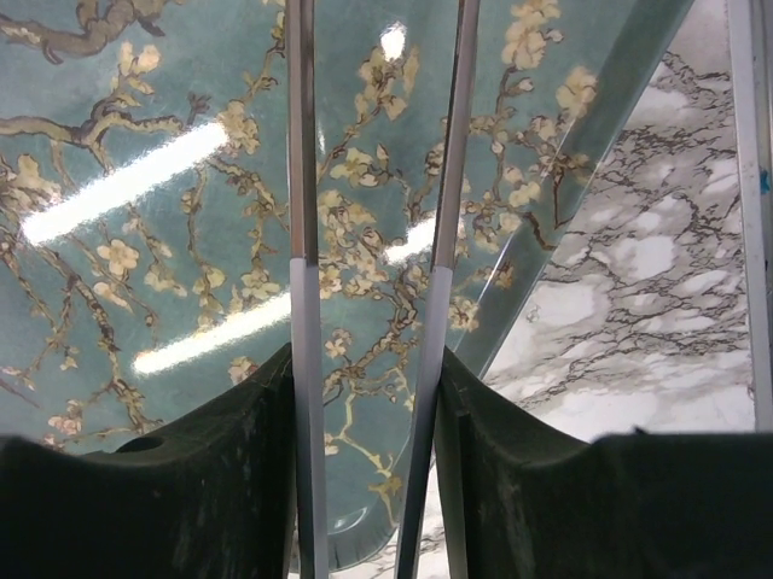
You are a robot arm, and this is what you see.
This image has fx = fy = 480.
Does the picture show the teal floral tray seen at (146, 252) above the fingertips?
Yes.
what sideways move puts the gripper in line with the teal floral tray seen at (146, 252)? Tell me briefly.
Just about 95mm left.
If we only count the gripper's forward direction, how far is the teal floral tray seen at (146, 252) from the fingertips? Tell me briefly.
About 58mm, forward only.
